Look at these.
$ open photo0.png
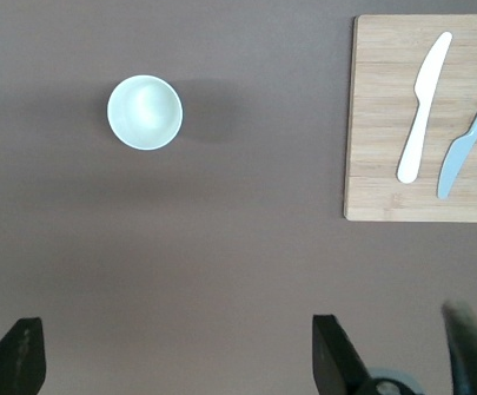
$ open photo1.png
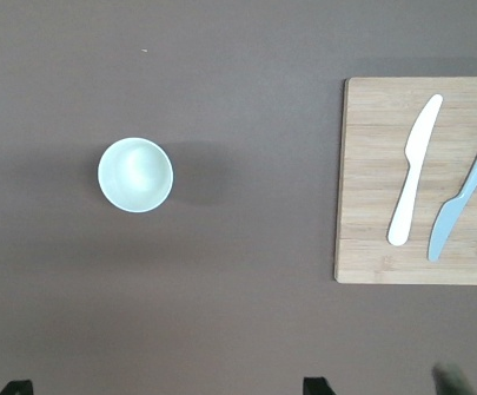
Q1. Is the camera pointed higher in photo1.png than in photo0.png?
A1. Yes

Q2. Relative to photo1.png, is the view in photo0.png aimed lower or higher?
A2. Lower

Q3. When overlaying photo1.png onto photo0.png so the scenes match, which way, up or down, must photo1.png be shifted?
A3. Up

